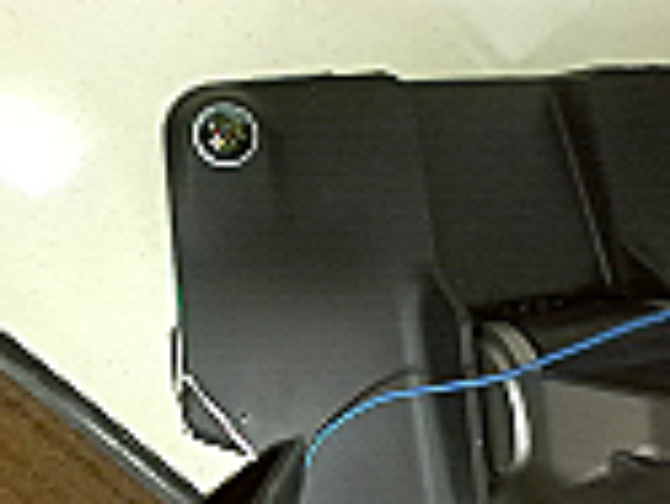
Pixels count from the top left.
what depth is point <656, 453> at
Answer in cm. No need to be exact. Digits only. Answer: 24
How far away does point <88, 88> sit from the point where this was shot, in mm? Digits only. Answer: 692
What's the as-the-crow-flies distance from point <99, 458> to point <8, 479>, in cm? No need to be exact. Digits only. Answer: 11
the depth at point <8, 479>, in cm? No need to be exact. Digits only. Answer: 66
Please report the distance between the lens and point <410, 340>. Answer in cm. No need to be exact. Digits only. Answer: 40
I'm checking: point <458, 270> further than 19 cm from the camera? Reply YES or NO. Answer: YES
